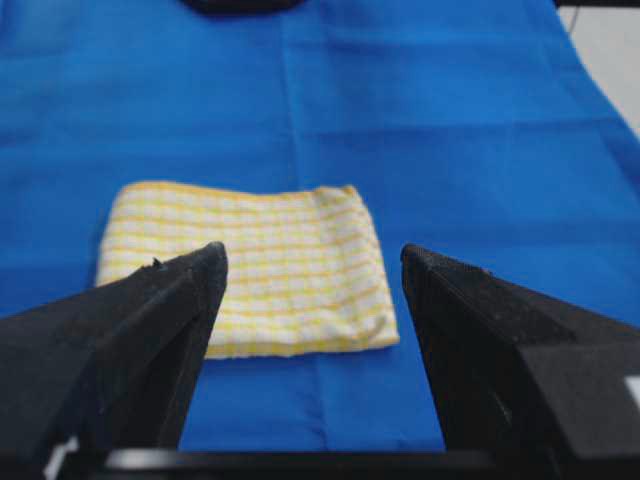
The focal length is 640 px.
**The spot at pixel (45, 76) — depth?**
It's roughly 22.7 inches from the lens.

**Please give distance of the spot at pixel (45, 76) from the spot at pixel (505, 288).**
Straight line: 22.2 inches.

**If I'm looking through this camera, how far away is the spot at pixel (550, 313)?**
Looks like 3.8 inches.

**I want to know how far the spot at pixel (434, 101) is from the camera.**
It's about 22.4 inches away.

